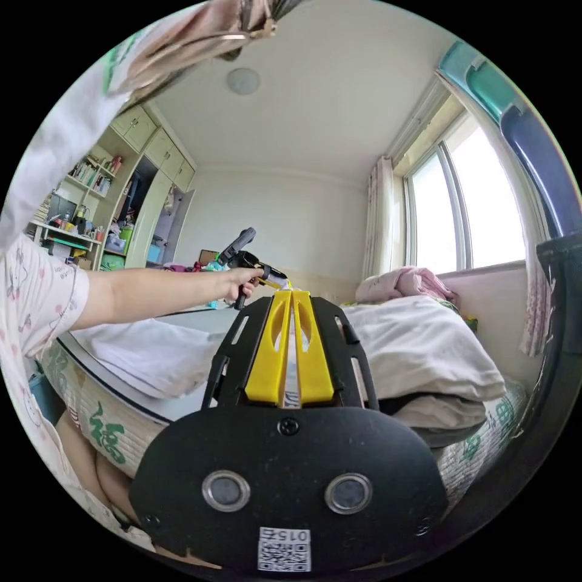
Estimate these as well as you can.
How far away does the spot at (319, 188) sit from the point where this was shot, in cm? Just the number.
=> 325
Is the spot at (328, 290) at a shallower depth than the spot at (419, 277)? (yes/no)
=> No.
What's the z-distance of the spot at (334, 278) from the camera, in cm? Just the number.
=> 321
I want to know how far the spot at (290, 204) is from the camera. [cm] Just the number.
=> 326
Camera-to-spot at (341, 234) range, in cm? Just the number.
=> 323
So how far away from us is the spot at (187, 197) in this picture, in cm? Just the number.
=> 318
